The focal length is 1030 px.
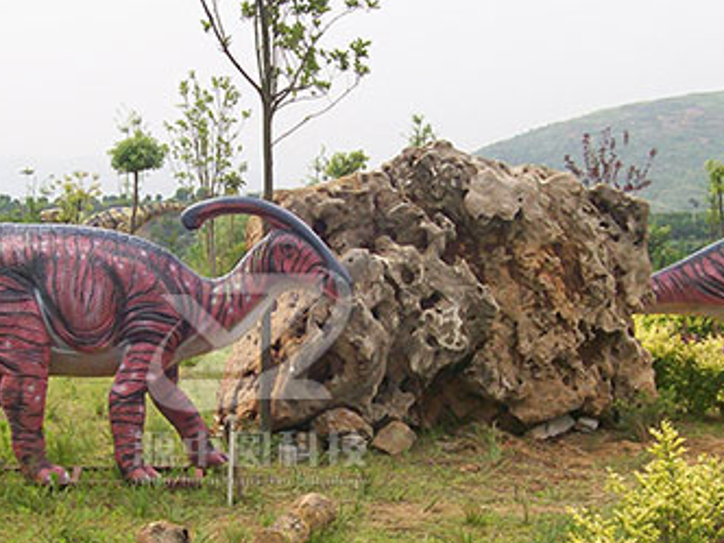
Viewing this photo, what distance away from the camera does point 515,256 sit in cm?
803

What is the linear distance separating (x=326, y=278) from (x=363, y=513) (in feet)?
4.89

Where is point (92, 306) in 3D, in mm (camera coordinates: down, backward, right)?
(195, -5714, -1530)

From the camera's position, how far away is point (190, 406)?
20.5 ft

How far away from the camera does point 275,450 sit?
6.90 m

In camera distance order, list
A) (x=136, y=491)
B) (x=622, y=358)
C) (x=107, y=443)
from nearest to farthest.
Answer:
1. (x=136, y=491)
2. (x=107, y=443)
3. (x=622, y=358)

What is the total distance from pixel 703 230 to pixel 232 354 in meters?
23.4

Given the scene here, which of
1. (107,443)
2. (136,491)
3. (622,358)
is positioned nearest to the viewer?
(136,491)

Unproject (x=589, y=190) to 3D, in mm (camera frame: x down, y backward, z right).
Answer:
(-636, -8746, 1837)

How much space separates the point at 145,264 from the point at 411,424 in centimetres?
262

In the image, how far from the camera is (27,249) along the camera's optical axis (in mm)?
5657

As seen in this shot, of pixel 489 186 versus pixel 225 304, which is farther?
pixel 489 186

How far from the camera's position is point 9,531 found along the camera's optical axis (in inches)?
187

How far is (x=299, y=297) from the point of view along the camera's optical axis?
724 cm

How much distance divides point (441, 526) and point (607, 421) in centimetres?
328

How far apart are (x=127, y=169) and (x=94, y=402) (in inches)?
325

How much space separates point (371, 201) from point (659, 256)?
13094mm

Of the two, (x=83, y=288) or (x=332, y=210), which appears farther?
(x=332, y=210)

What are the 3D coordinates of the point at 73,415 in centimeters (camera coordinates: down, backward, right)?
(112, -777, -226)

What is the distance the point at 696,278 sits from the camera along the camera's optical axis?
9.50 metres

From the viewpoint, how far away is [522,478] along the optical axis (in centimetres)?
664

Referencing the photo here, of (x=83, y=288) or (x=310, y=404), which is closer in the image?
(x=83, y=288)

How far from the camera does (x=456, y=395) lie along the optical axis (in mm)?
7928
